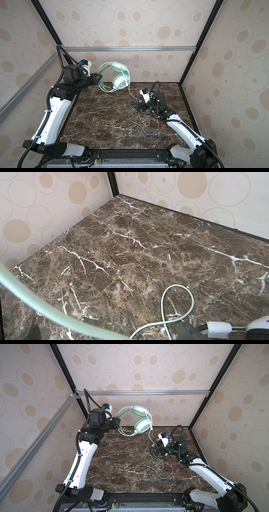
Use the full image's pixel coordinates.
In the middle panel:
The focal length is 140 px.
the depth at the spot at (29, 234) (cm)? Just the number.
59.7
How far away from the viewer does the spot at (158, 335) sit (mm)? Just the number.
333
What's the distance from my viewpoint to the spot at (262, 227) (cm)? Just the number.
47.4
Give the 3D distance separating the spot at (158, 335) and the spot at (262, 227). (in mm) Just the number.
419
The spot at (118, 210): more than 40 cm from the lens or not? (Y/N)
Y
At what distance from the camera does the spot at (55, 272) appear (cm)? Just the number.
49.2
